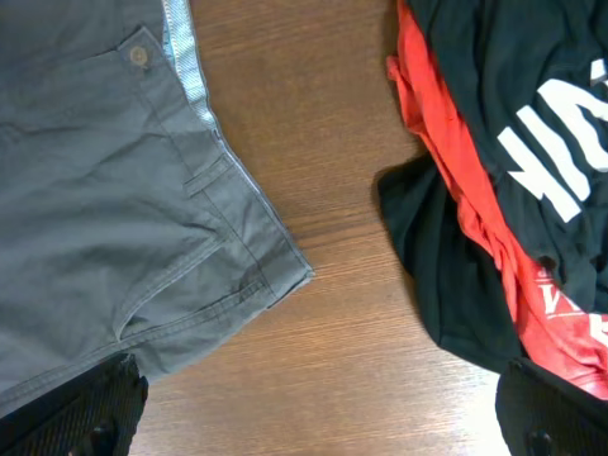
### Does pushing the gripper 10 centimeters ahead make its fingertips overshoot the button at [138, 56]?
a. Yes
b. No
b

### The grey cloth at [108, 247] stays put; if you carried the dark garment at [447, 264] there, would you move it right or left across the image?
a. left
b. right
a

### Relative to the button, is the dark garment at [447, 264] on the left or the right in the image?
a. left
b. right
b

### When the dark garment at [447, 264] is moved to the button, is the motion up or down in the image?
a. up
b. down
a

